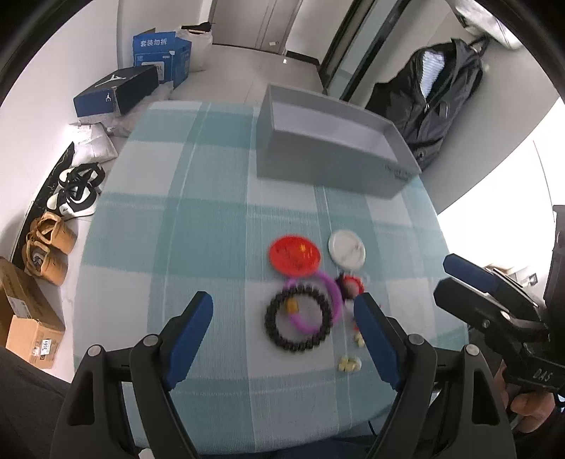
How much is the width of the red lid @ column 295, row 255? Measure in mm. About 45 mm.
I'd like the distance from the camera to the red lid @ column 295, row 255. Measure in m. Depth: 0.18 m.
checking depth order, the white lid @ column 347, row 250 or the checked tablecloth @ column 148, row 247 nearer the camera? The checked tablecloth is nearer the lens.
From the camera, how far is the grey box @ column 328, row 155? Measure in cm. 19 cm or so.
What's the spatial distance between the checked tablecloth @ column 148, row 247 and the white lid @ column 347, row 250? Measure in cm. Close to 18 cm.
